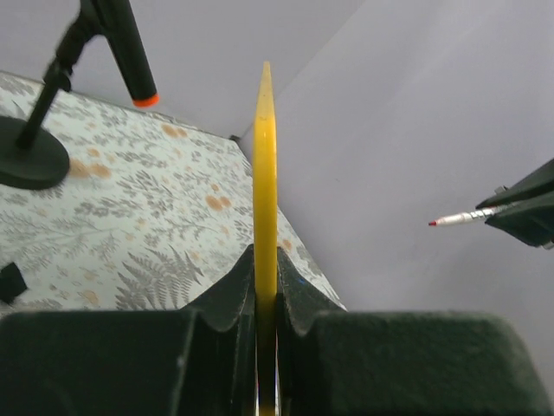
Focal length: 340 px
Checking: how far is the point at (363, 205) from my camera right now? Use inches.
Looks like 32 in.
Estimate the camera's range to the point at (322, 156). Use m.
The point at (322, 156) sits about 0.87 m away.
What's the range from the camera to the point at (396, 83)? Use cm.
It's about 77 cm away.
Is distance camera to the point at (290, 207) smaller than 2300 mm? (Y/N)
Y
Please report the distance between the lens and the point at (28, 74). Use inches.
Around 21 in.
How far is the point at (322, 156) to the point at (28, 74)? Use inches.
Estimated: 25 in.
